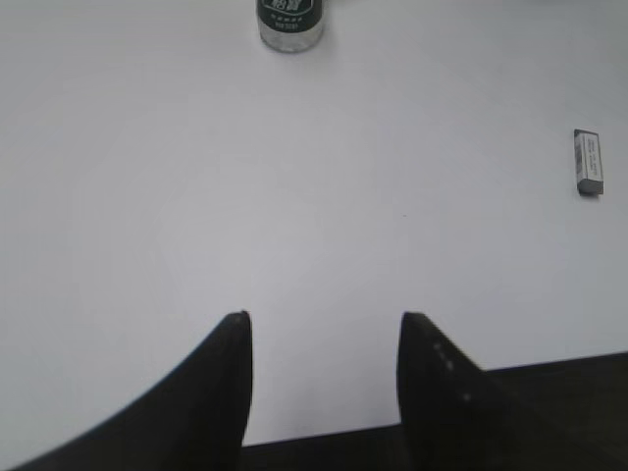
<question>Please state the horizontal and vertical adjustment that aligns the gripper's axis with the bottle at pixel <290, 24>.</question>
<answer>Pointing the fingers straight at the bottle at pixel <290, 24> calls for a shift of 0.9 inches left and 3.1 inches up.</answer>
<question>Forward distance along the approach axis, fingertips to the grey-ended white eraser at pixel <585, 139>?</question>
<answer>Projected onto the approach axis, the distance from the fingertips to the grey-ended white eraser at pixel <585, 139> comes to 11.4 inches.</answer>
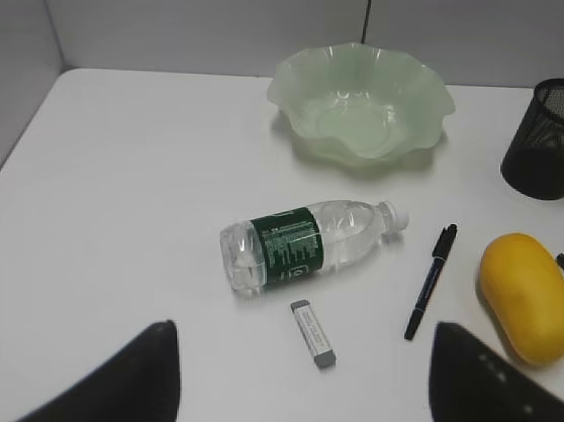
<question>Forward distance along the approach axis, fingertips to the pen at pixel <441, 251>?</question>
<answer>Projected onto the approach axis, the distance from the fingertips to the pen at pixel <441, 251> comes to 13.0 inches.</answer>
